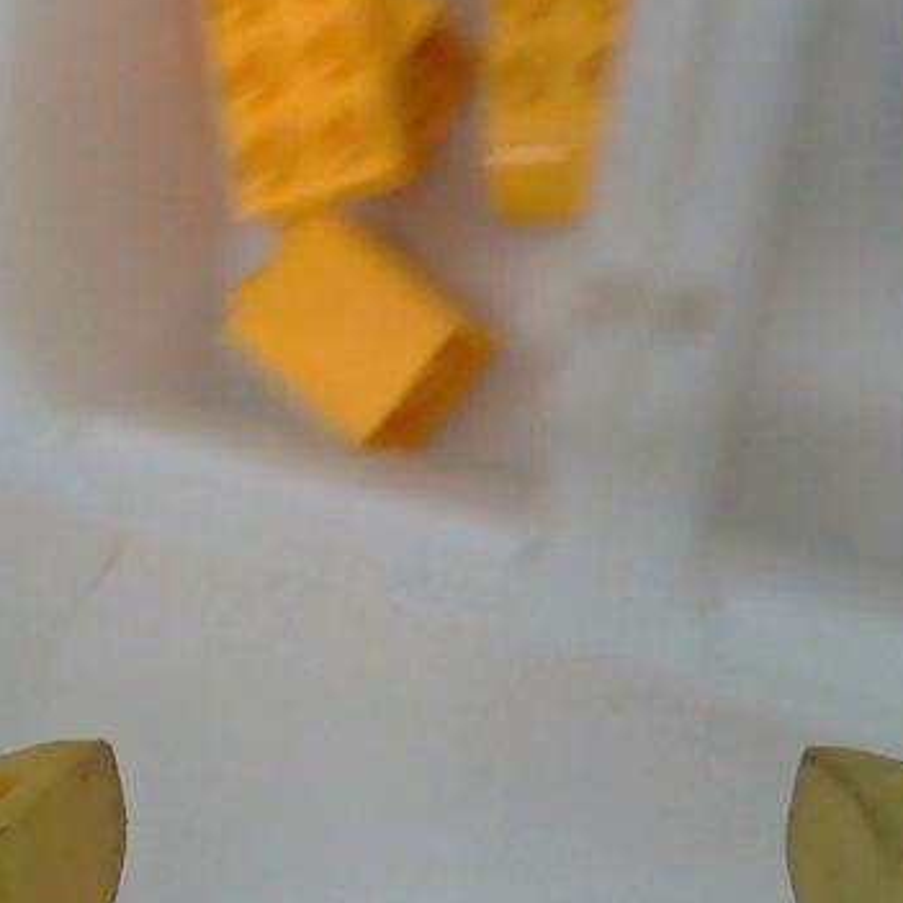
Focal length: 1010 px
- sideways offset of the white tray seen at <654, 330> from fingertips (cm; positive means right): 2.5
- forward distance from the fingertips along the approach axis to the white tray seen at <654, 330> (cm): 5.2
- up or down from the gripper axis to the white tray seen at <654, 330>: up
